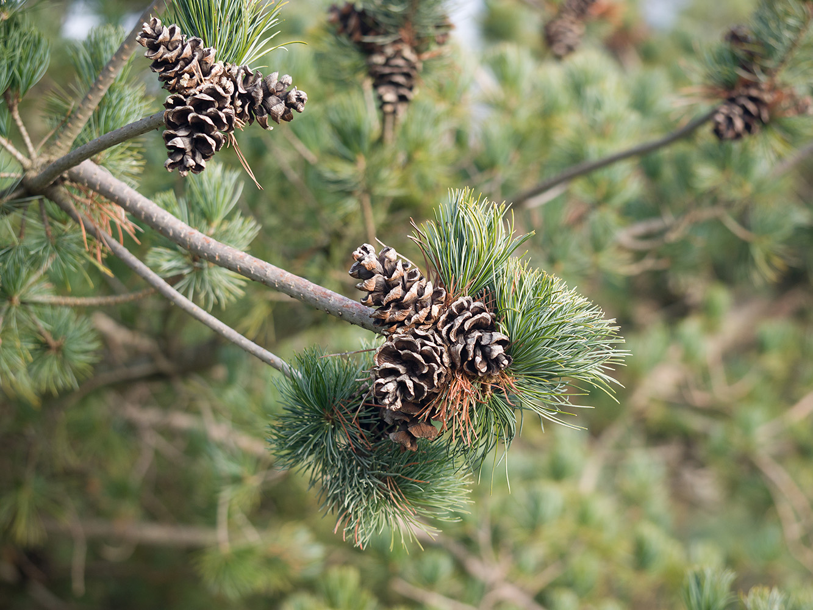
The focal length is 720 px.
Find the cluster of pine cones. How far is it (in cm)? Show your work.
Location: (422, 341)
Endpoints: (393, 249), (444, 423)
Size in pixels = sqrt((444 - 393)^2 + (423 - 249)^2) = 181 px
Actual size: about 10.1 cm
Distance = focal length * actual size / size in pixels = 720 * 10.1 / 181 = 40.2 cm
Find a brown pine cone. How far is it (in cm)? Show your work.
Location: (396, 290)
Endpoints: (353, 253), (433, 323)
Size in pixels = sqrt((433 - 353)^2 + (323 - 253)^2) = 106 px
Actual size: about 5.9 cm
Distance = focal length * actual size / size in pixels = 720 * 5.9 / 106 = 40.1 cm
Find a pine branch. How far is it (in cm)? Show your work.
Location: (219, 249)
Endpoints: (71, 171), (380, 329)
Size in pixels = sqrt((380 - 71)^2 + (329 - 171)^2) = 347 px
Actual size: about 21.3 cm
Distance = focal length * actual size / size in pixels = 720 * 21.3 / 347 = 44.2 cm
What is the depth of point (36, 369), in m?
0.645
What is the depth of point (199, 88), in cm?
39.2
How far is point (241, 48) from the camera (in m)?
0.420
